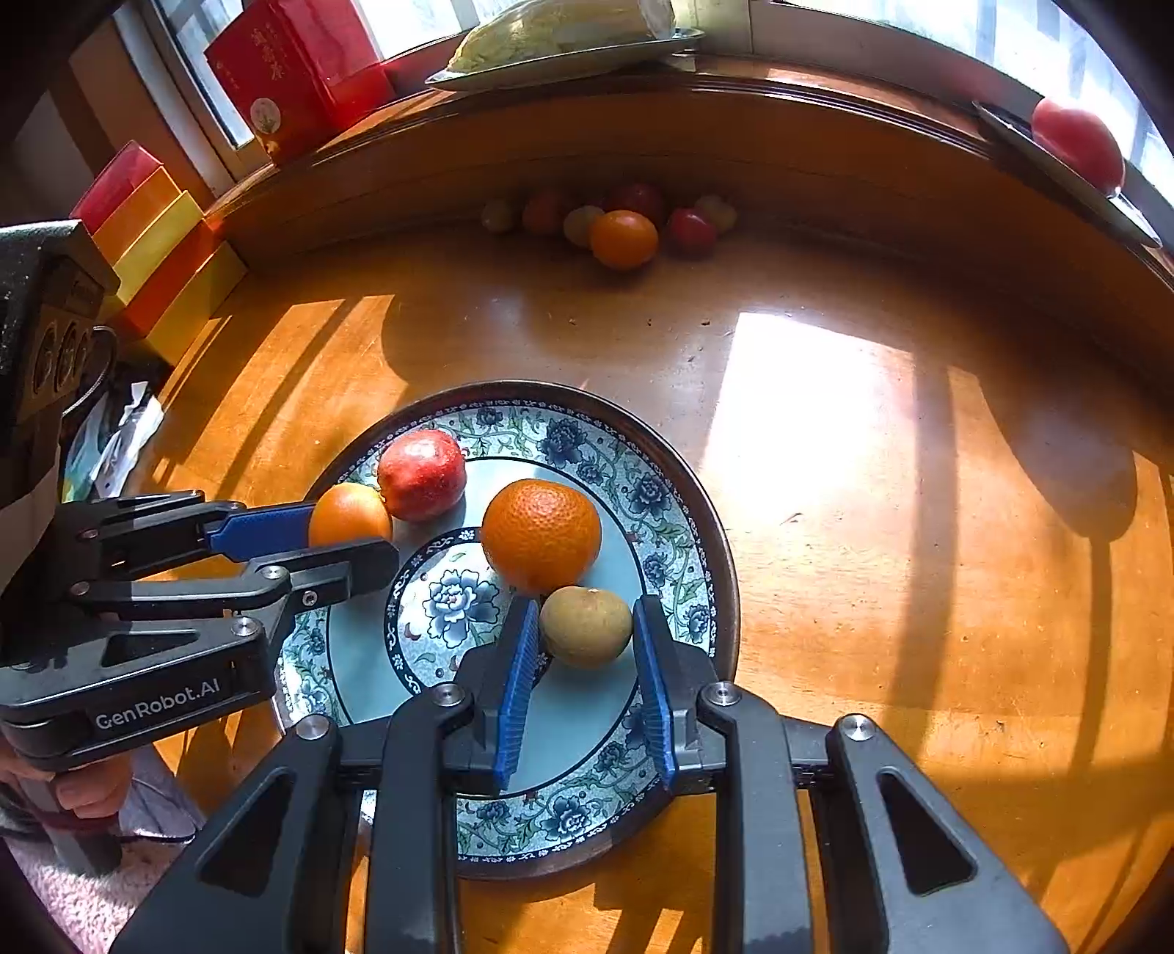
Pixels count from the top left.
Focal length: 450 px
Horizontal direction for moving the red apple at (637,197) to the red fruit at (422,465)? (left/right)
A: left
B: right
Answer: A
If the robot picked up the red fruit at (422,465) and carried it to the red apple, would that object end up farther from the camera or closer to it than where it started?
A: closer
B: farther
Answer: B
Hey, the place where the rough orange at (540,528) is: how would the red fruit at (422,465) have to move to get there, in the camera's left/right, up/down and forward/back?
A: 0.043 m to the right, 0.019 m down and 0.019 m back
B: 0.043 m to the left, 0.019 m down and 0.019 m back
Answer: A
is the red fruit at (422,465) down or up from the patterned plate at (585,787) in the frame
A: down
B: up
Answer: B
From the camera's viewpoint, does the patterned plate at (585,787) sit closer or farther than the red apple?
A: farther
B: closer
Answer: B
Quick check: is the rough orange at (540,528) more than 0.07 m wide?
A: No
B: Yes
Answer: A
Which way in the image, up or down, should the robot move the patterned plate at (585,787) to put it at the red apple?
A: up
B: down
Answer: A
